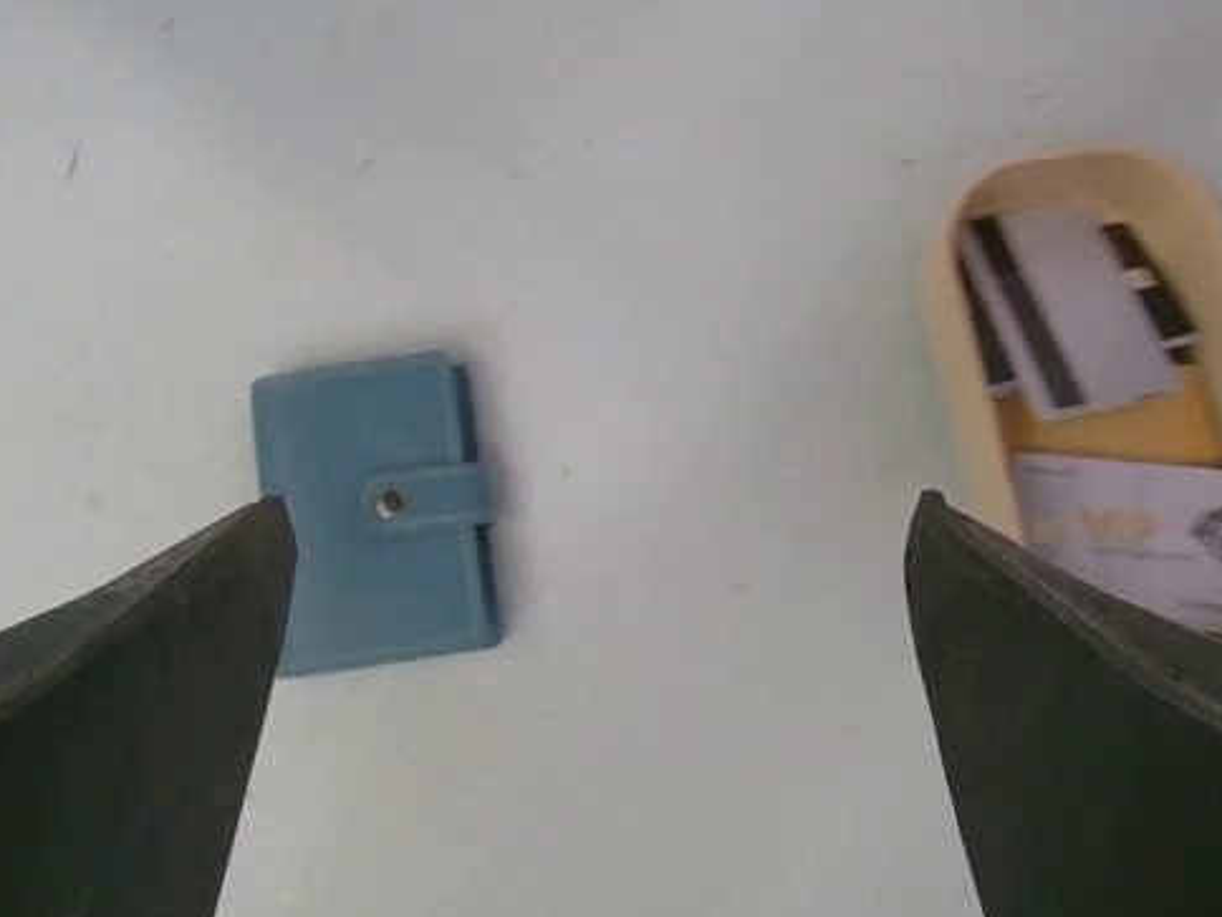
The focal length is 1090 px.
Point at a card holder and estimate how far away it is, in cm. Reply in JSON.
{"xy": [372, 466], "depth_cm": 37.3}
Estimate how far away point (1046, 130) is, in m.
0.44
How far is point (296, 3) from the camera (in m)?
0.44
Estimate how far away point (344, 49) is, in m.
0.44
